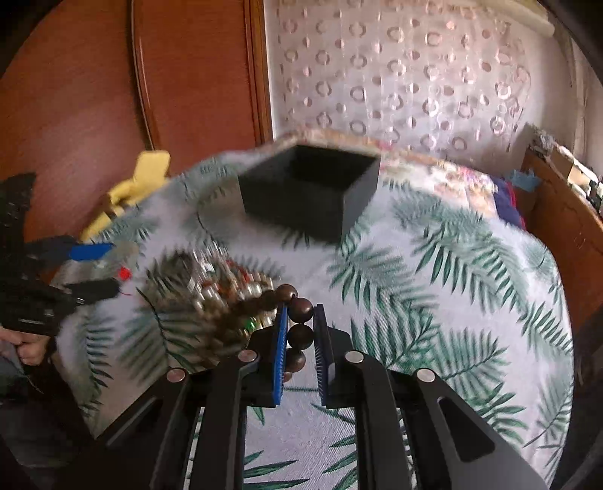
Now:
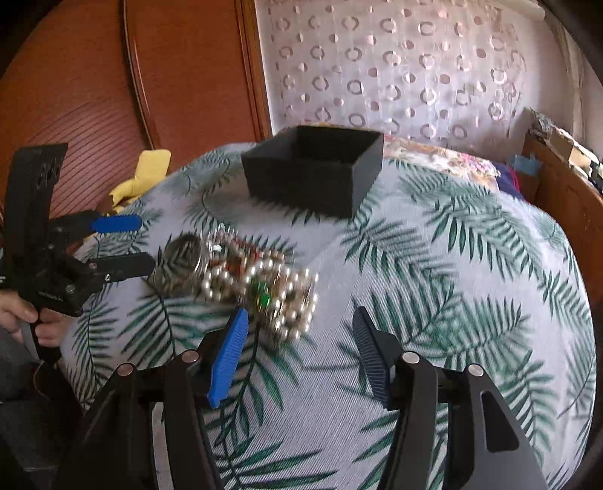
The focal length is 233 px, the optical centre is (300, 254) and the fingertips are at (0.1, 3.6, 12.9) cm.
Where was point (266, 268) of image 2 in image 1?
[254, 293]
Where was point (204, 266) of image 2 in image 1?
[195, 285]
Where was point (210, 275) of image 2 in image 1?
[202, 294]
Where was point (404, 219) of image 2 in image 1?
[391, 246]
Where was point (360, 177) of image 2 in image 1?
[350, 205]
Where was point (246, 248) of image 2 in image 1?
[236, 271]
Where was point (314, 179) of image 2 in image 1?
[306, 204]
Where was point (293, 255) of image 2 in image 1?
[280, 280]
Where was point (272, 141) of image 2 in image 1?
[268, 160]
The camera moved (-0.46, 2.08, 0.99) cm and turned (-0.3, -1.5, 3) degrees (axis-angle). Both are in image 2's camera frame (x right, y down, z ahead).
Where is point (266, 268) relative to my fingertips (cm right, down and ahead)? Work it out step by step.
Match in image 1: (254, 293)
Lens distortion: small
Corrected for the turn = (254, 293) rotated by (0.3, 1.5, -3) degrees = (262, 294)
Disparity in y = 294 - 268 = 26 px
Pixels from centre = 294 - 254 = 40 px
Depth = (focal length × move down - pixels from centre × move ahead) / disparity = (233 × 2.08 - 40 × 0.99) / 26 = (484.64 - 39.6) / 26 = 445.04 / 26 = 17.1 cm
Right of the camera = (x - centre x) × depth / focal length = (266 - 300) × 17.1 / 233 = -2.5 cm
Down from the camera = (y - centre y) × depth / focal length = (268 - 254) × 17.1 / 233 = 1.0 cm
From the fingertips = (right, down, depth) - fingertips = (-2.5, 1.0, 17.1) - (0.1, 3.6, 12.9) = (-2.6, -2.6, 4.2) cm
If I closed now, would that point be between the fingertips? no
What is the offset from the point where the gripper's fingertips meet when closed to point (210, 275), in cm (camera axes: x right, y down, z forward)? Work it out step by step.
Match in image 1: (202, 294)
Lens distortion: too large to triangulate
Estimated depth ≈ 17.0 cm
Right of the camera ≈ -6.9 cm
Down from the camera ≈ 1.6 cm
From the fingertips = (right, down, depth) - fingertips = (-6.9, 1.6, 17.0) - (0.1, 3.6, 12.9) = (-7.0, -2.0, 4.1) cm
If I closed now, would that point be between the fingertips? no
